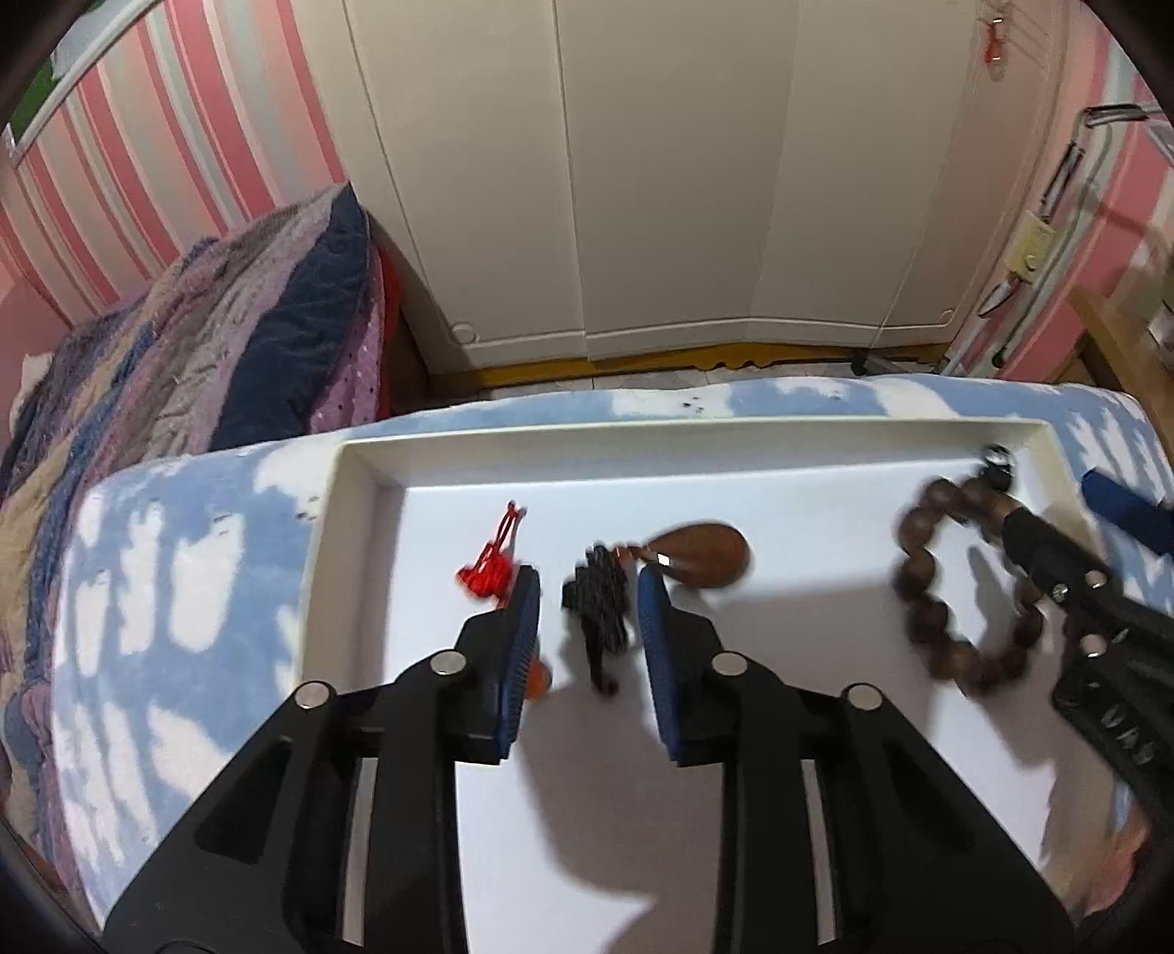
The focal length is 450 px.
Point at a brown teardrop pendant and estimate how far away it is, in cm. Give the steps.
Pixel: (701, 562)
Edge pixels: (616, 555), (751, 555)
Apparent size = 751 − 616 = 135 px
Real size ≈ 4.6 cm
Distance from the camera = focal length × real size / apparent size = 450 × 4.6 / 135 = 15.3 cm
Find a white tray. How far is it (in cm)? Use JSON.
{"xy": [367, 507], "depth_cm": 15.5}
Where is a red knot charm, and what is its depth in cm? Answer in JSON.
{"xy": [489, 569], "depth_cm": 14.2}
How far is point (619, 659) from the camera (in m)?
0.14
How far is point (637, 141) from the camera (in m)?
0.63
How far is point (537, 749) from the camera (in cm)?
12.4
